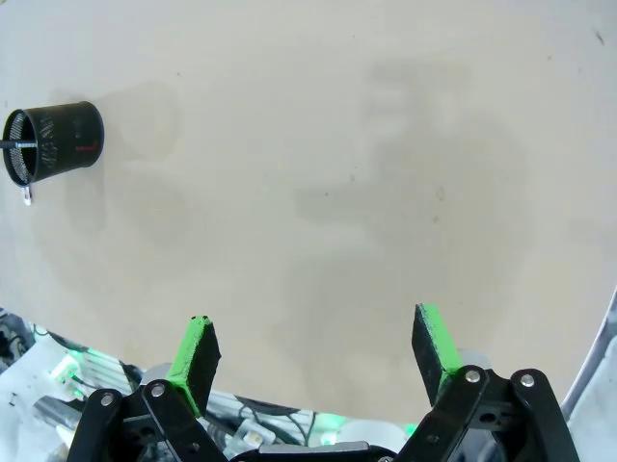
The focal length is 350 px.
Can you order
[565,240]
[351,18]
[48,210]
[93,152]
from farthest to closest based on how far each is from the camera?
[48,210] → [93,152] → [565,240] → [351,18]

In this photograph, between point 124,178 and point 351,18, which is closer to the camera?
point 351,18

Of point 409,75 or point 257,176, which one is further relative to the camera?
point 257,176

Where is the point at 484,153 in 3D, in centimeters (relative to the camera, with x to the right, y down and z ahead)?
(14.9, -7.2, 26.6)

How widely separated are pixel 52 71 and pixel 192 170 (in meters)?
0.259

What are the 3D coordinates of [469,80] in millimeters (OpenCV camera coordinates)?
(132, -131, 248)

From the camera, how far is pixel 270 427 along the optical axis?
0.634 meters

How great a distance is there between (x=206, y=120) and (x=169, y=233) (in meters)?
0.130

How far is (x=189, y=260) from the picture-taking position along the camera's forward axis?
36.4cm

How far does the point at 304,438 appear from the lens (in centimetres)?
63.6

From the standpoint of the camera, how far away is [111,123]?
0.329 m

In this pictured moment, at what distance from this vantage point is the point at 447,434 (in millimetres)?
71

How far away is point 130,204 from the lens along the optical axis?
14.07 inches

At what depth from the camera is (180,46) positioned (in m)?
0.286

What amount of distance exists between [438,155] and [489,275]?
0.413ft

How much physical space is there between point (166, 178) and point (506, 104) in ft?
1.084

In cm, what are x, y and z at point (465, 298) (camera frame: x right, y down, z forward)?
(15.2, 6.0, 31.5)

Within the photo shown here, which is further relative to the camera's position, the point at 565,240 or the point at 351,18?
the point at 565,240

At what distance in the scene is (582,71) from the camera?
21.6cm

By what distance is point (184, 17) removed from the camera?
27.4 centimetres

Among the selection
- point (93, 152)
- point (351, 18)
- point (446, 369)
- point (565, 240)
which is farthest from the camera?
point (93, 152)

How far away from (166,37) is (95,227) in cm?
24.5

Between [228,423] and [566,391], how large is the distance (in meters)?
0.625
